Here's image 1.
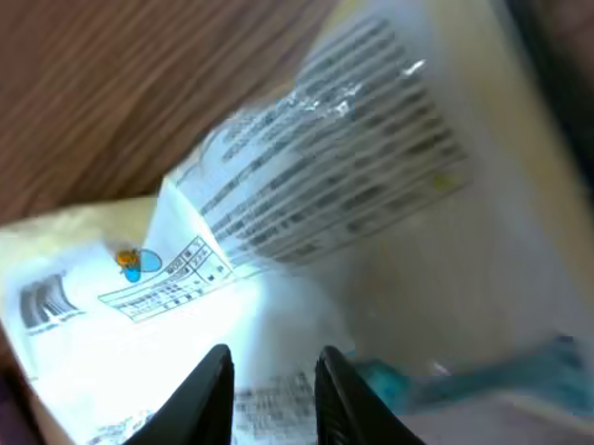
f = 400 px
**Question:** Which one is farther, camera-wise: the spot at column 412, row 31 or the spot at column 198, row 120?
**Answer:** spot at column 198, row 120

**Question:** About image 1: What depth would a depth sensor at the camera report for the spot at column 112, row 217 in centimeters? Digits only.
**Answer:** 13.1

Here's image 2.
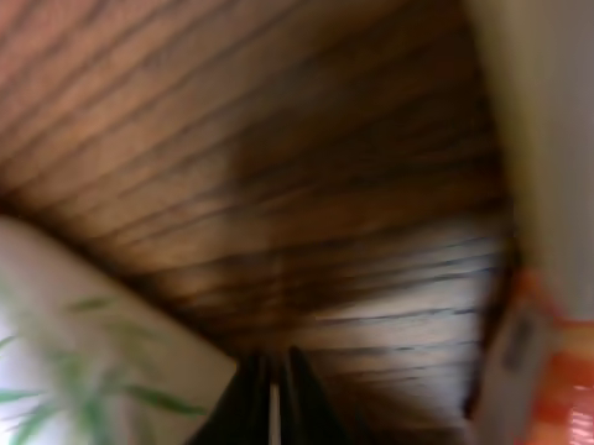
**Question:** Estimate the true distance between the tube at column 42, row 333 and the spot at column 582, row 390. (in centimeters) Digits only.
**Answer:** 11.2

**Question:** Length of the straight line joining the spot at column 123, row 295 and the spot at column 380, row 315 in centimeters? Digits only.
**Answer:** 6.9

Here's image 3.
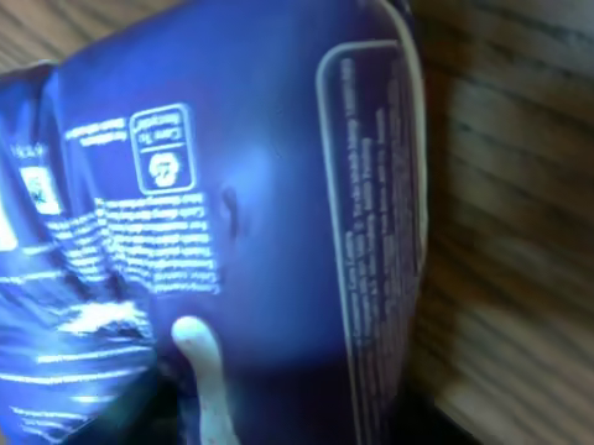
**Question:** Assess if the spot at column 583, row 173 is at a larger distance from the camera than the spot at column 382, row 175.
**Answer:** Yes

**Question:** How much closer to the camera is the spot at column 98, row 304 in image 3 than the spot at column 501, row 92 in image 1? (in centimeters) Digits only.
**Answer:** 4.2

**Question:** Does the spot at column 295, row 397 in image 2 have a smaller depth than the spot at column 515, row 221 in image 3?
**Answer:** Yes

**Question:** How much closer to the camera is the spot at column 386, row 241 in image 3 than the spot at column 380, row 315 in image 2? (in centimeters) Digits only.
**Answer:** 3.3

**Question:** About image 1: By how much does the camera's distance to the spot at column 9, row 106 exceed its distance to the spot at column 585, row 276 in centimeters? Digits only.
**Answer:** 4.5

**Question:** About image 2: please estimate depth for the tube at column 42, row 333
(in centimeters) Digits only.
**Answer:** 9.1

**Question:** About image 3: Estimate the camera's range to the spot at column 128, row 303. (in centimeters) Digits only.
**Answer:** 7.8

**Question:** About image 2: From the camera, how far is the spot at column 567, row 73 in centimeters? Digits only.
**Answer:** 7.1

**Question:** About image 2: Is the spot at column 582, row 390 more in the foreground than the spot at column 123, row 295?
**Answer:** Yes

